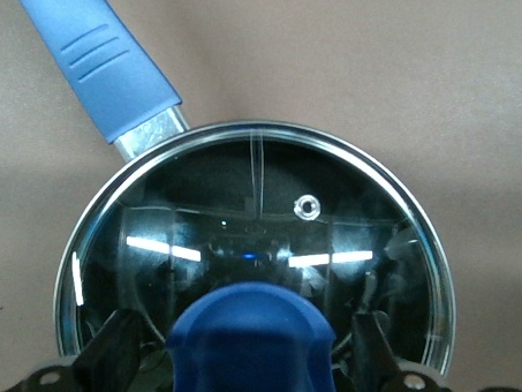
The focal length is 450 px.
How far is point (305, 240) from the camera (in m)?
0.176
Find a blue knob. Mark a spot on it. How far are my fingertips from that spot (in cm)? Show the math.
Where the fingertips would meet: at (245, 345), depth ~ 16.4 cm
Blue knob: at (250, 345), depth ~ 14.4 cm
Ahead = object depth - fingertip depth = 14.4 - 16.4 = -2.0 cm
Right of the fingertips ~ 0.3 cm
Down from the fingertips ~ -0.8 cm
Straight-line distance = sqrt(ahead**2 + right**2 + down**2) = sqrt((-2.0)**2 + 0.3**2 + (-0.8)**2) = 2.2 cm
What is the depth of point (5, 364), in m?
0.277
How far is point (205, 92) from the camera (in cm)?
27.0
